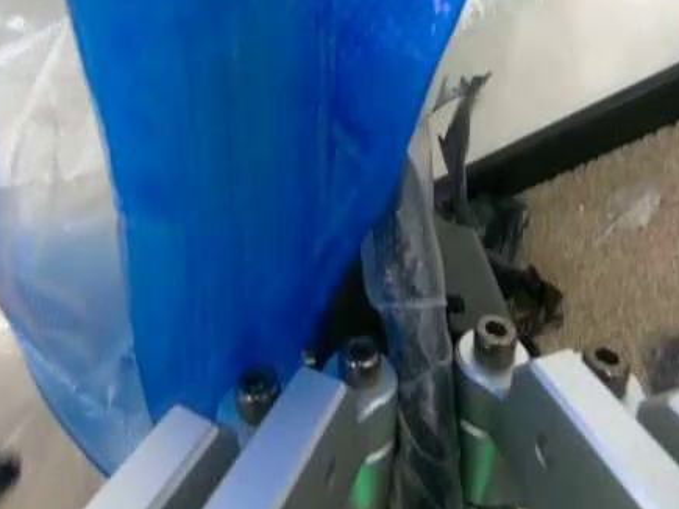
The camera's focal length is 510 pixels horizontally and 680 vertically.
Query: Estimate the true distance between the spot at (x=595, y=136) and the spot at (x=640, y=133). Measure in cm. A rough figure will do. Return JSON.
Result: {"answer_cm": 4}
Query: Estimate the true distance between the spot at (x=514, y=32) and the spot at (x=483, y=56). Measure in cm. A rough figure will do. Return JSON.
Result: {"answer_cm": 3}
Query: Estimate the true distance between the spot at (x=673, y=78) and the spot at (x=568, y=297). Measure in cm. A rough figure will do. Return JSON.
Result: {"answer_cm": 18}
